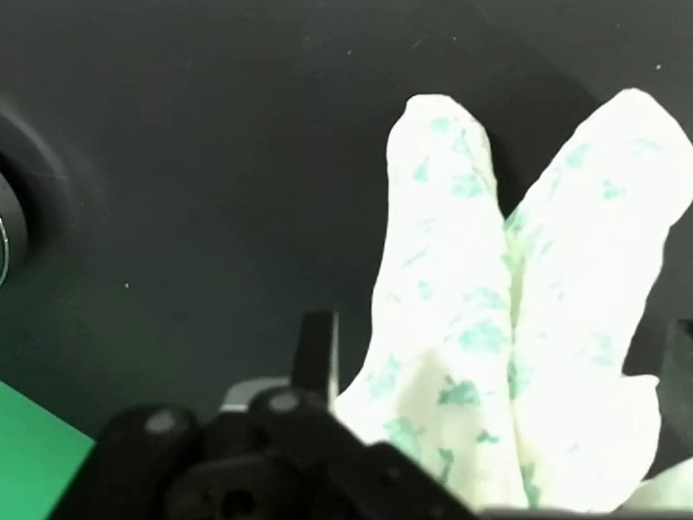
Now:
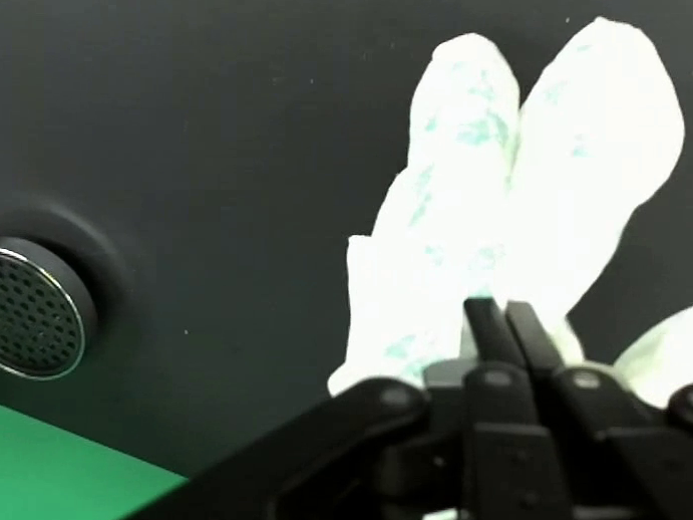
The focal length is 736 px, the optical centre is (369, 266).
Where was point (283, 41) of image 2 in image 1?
out of view
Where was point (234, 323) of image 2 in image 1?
[183, 291]
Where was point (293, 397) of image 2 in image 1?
[228, 383]
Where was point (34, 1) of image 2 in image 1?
out of view
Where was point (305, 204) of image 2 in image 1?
[301, 185]
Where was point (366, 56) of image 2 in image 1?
[420, 42]
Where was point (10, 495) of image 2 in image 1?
out of view
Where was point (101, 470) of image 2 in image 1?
out of view
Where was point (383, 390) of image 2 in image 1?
on the gripper
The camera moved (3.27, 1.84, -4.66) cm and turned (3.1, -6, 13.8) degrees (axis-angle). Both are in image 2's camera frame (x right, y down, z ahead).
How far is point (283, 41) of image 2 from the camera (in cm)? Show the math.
Same point in image 1: out of view, so can't triangulate
Depth ~ 35.1 cm
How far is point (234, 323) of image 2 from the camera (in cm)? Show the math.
Same point in image 1: (183, 291)
Lens distortion: small
Corrected for the turn = (183, 291) rotated by (-3.1, 6, -13.8) degrees = (278, 364)
Shift in x = 278 - 234 = 44 px
Pixels from centre = 278 - 369 = -91 px
Depth = (focal length * move right - pixels from centre * move ahead) / shift = (736 * 3.27 - (-91) * (-4.66)) / 44 = (2406.72 - 424.06) / 44 = 1982.66 / 44 = 45.1 cm
